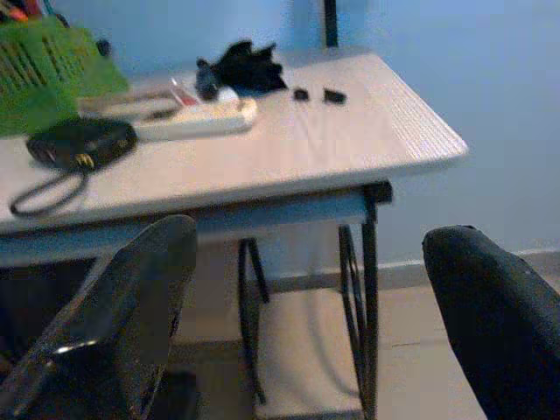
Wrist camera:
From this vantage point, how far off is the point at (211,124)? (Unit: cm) approx. 36.3 cm
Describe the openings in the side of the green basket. Rows of narrow slots
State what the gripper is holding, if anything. The gripper isn't holding anything; its dark fingers are open and empty.
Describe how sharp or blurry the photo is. The photo is blurry and soft, with little fine detail visible.
